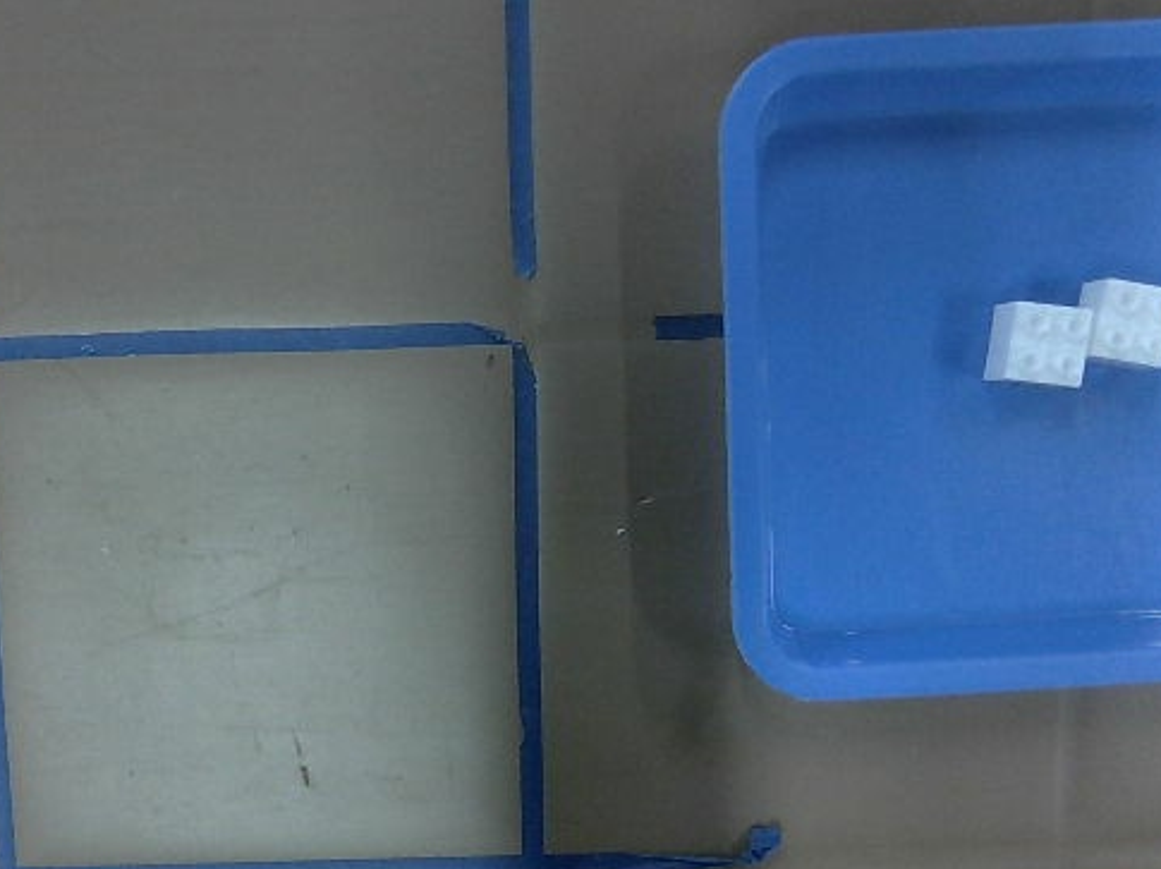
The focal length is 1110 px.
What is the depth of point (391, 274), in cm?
47.4
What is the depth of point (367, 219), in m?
0.472
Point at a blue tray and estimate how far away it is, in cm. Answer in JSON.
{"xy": [944, 532], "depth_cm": 48.6}
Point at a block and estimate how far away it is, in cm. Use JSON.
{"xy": [1040, 341], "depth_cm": 45.6}
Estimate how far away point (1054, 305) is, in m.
0.454
